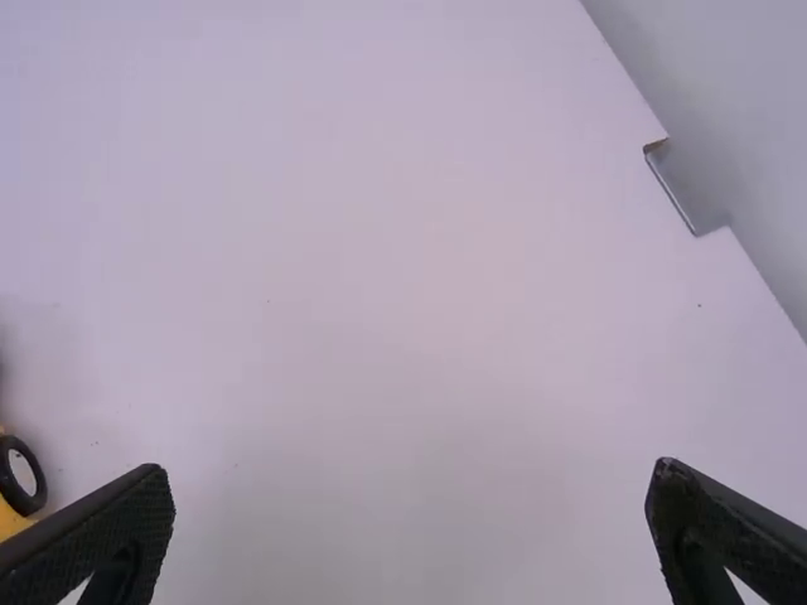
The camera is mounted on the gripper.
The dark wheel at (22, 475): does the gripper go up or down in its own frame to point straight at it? down
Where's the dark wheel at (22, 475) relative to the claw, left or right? left
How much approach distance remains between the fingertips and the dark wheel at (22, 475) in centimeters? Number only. 4.4
